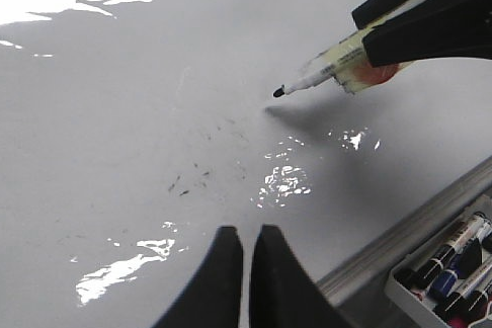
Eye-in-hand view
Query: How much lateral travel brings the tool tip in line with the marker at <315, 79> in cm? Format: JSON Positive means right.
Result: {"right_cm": 4.2}
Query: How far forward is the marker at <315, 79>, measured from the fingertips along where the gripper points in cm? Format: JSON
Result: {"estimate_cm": 18.8}
